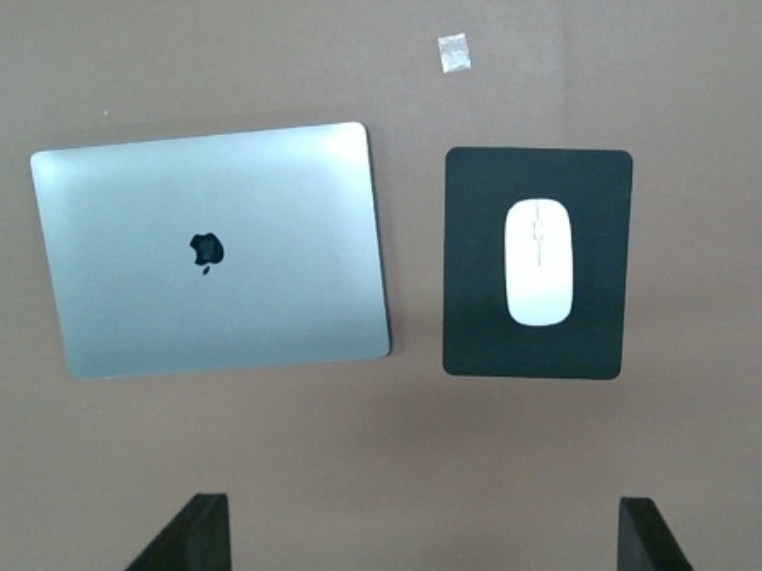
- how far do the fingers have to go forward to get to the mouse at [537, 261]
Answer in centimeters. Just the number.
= 43.3
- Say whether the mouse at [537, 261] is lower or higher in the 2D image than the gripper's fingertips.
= higher
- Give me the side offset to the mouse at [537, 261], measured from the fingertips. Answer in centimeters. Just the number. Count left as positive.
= -7.3
